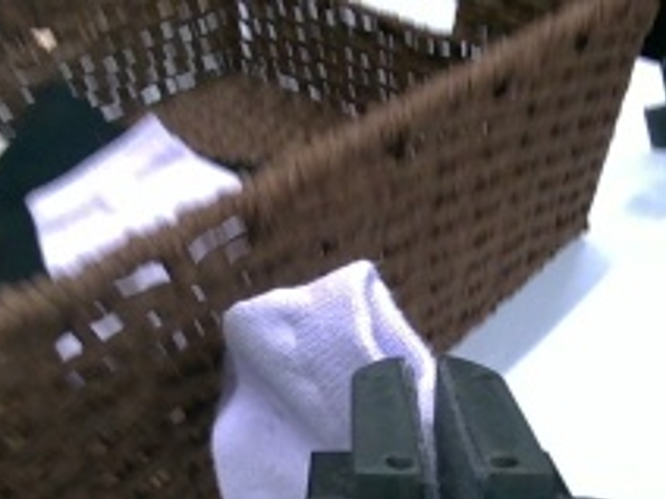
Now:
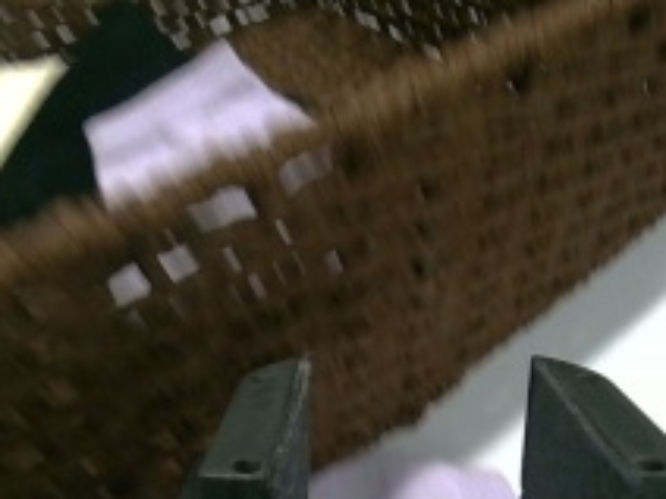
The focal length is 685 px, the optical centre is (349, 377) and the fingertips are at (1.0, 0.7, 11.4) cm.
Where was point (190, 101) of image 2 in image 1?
[124, 171]
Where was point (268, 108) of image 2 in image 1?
[194, 176]
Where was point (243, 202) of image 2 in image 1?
[158, 272]
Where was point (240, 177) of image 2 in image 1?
[153, 252]
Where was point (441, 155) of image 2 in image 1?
[333, 217]
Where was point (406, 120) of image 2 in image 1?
[295, 192]
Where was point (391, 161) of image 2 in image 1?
[287, 227]
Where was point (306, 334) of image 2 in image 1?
[228, 376]
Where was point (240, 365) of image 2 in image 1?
[171, 410]
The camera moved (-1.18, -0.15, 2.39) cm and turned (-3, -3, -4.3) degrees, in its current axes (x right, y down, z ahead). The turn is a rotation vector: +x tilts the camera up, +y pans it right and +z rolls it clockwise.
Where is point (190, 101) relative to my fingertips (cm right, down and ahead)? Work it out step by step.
In image 1: (124, 171)
Lens distortion: small
With the camera's turn undone = (124, 171) rotated by (3, 3, 4.3) degrees = (177, 120)
Shift in y = 120 − 101 = 19 px
Pixels from centre = 120 − 377 = -257 px
Depth = (focal length × move down − pixels from centre × move ahead) ÷ shift = (685 × (-0.15) − (-257) × 2.39) ÷ 19 = (-102.75 − (-614.23)) ÷ 19 = 511.48 ÷ 19 = 26.9 cm
Right of the camera = (x − centre x) × depth ÷ focal length = (190 − 349) × 26.9 ÷ 685 = -6.2 cm
Down from the camera = (y − centre y) × depth ÷ focal length = (101 − 377) × 26.9 ÷ 685 = -10.8 cm
Offset = (right, down, depth) − fingertips = (-6.2, -10.8, 26.9) − (1.0, 0.7, 11.4) = (-7.2, -11.5, 15.5) cm
Between the fingers? no
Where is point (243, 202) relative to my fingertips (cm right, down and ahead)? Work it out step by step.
In image 1: (158, 272)
Lens distortion: small
With the camera's turn undone = (158, 272) rotated by (3, 3, 4.3) degrees = (204, 224)
Shift in x = 204 − 243 = -39 px
Pixels from centre = 204 − 349 = -145 px
Depth = (focal length × move right − pixels from centre × move ahead) ÷ shift = (685 × (-1.18) − (-145) × 2.39) ÷ (-39) = (-808.3 − (-346.55)) ÷ (-39) = -461.75 ÷ (-39) = 11.8 cm
Right of the camera = (x − centre x) × depth ÷ focal length = (243 − 349) × 11.8 ÷ 685 = -1.8 cm
Down from the camera = (y − centre y) × depth ÷ focal length = (202 − 377) × 11.8 ÷ 685 = -3.0 cm
Offset = (right, down, depth) − fingertips = (-1.8, -3.0, 11.8) − (1.0, 0.7, 11.4) = (-2.8, -3.7, 0.4) cm
Between the fingers? no
